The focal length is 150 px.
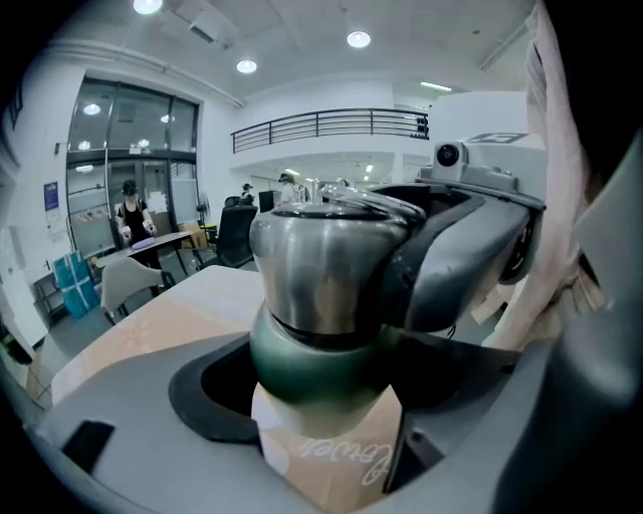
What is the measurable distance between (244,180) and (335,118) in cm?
366.6

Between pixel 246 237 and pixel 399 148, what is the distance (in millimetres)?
4129

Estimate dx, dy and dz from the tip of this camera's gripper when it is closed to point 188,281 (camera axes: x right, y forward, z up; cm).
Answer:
(-48.8, 32.8, -3.7)

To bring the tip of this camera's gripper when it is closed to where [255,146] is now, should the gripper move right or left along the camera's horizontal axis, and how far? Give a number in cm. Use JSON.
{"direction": "left", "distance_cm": 209.3}

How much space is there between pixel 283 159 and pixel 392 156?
3102 mm

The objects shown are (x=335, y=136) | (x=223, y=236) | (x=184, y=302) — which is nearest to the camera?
(x=184, y=302)

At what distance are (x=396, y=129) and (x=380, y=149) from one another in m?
0.786

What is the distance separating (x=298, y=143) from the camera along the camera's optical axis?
3629mm

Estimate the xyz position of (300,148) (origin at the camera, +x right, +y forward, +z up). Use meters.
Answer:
(-0.580, 3.666, 3.034)

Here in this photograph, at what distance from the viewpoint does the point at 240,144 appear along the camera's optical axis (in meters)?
3.963

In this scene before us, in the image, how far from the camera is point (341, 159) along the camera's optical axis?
4.045 metres

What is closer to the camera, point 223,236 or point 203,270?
point 203,270

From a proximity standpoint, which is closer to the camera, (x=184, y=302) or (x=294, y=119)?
(x=184, y=302)

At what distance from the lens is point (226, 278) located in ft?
1.563

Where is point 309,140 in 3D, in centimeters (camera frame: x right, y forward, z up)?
(-32.4, 354.9, 321.5)

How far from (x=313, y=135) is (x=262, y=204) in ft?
8.797

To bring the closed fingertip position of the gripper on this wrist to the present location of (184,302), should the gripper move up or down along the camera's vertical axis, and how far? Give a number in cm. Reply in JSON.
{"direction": "down", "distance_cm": 7.9}

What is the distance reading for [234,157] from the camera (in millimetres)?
4063

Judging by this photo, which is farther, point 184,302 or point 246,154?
point 246,154

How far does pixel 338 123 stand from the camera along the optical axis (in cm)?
331.8

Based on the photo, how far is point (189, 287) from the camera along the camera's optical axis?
0.404 meters

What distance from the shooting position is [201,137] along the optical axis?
9.484ft

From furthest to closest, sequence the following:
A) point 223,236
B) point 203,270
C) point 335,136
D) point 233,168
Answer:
1. point 233,168
2. point 335,136
3. point 223,236
4. point 203,270

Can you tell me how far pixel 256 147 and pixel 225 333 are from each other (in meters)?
5.376

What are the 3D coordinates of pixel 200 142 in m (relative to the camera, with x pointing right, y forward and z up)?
(-3.423, 2.955, 3.248)

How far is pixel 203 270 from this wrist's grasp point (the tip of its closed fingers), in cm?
63.9

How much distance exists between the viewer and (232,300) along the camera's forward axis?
36.8 cm
